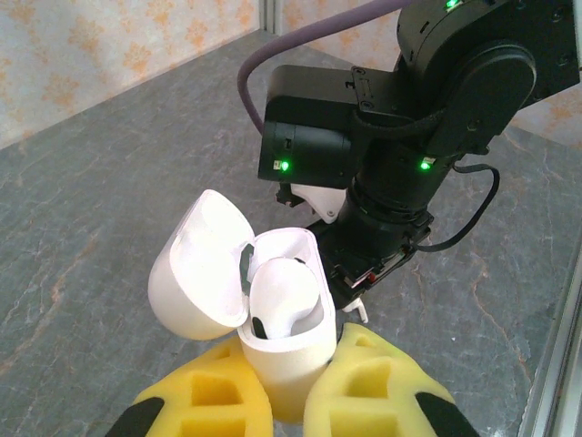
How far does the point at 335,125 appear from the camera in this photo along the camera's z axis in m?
0.20

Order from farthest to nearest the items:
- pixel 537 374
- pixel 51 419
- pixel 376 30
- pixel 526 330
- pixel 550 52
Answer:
pixel 376 30, pixel 526 330, pixel 537 374, pixel 51 419, pixel 550 52

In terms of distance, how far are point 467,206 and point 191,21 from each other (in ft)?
1.95

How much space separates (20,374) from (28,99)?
15.87 inches

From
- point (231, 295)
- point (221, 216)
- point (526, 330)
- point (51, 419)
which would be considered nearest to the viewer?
point (231, 295)

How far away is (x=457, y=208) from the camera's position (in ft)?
1.56

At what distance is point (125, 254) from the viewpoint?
1.327 ft

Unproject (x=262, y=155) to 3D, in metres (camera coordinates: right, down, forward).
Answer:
(-0.014, -0.037, 0.208)

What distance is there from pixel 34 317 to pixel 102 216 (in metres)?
0.14

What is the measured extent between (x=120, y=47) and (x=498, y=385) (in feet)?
2.31

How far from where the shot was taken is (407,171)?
8.40 inches

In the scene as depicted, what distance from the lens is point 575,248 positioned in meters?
0.44

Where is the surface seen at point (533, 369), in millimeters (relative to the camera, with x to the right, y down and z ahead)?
(237, 144, 341)

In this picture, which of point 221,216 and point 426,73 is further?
point 426,73

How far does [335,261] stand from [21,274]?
1.122 ft

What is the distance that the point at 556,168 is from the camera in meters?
0.54

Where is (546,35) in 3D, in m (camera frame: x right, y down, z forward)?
(0.109, -0.077, 0.149)

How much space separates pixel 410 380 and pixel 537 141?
0.66m

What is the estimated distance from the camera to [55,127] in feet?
1.80

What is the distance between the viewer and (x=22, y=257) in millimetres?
397

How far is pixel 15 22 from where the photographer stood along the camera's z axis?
47.0cm

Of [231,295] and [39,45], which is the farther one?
[39,45]

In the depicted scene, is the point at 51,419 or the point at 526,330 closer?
the point at 51,419
